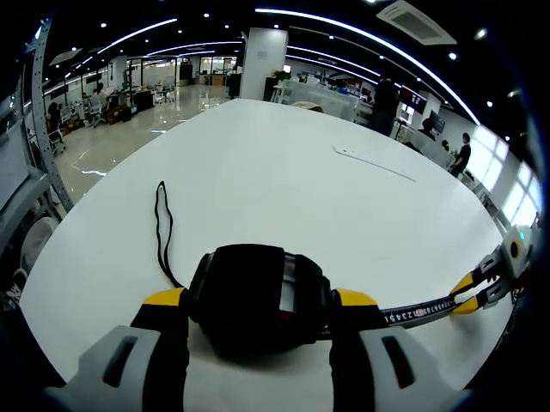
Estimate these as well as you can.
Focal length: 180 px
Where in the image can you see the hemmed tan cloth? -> No hemmed tan cloth in view, so I can't say.
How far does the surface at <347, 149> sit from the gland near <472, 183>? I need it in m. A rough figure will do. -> I don't see the gland anywhere in the frame.
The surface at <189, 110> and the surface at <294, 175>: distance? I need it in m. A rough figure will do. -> ~4.03 m
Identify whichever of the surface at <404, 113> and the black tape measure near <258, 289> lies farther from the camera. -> the surface at <404, 113>
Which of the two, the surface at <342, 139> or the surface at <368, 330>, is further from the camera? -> the surface at <342, 139>
